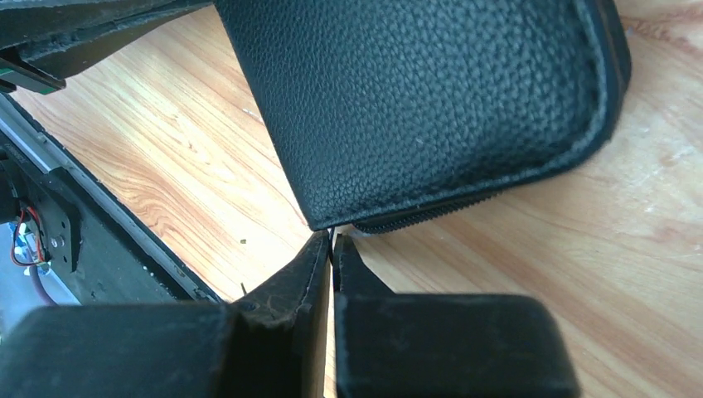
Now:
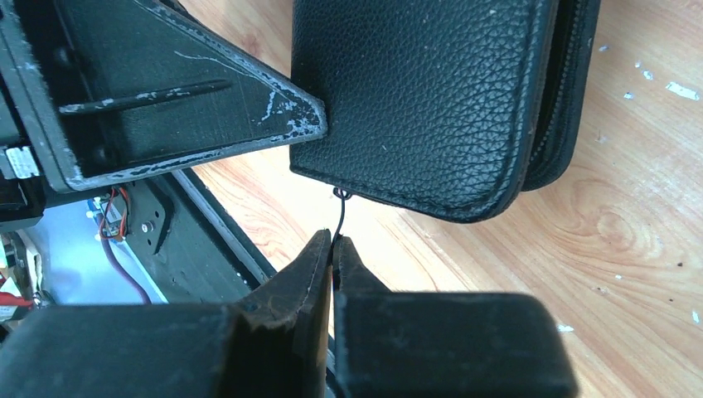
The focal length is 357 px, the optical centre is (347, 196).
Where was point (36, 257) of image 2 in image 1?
out of view
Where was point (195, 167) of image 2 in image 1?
[85, 162]
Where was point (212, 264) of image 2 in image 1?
[122, 266]
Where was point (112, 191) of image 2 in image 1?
[21, 213]
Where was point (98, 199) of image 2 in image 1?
[22, 231]
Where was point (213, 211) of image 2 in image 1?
[113, 206]
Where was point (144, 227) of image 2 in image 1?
[54, 242]
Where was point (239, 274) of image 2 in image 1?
[145, 267]
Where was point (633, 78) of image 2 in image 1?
out of view
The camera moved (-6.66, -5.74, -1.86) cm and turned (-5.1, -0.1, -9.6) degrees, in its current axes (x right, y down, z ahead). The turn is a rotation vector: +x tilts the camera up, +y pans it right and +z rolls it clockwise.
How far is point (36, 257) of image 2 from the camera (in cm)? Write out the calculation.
Match in image 1: out of view, so can't triangulate
Depth by eye ≈ 59.1 cm
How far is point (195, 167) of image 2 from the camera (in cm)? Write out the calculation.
Match in image 1: (85, 162)
Lens distortion: small
Corrected for the turn = (85, 162) rotated by (5.1, 0.1, 9.6) degrees = (93, 86)
Shift in x = 93 - 195 = -102 px
Pixels from centre = 93 - 347 = -254 px
Depth = (focal length · move right - pixels from centre · move ahead) / shift = (357 · (-6.66) - (-254) · (-1.86)) / (-102) = (-2377.62 - 472.44) / (-102) = -2850.06 / (-102) = 27.9 cm
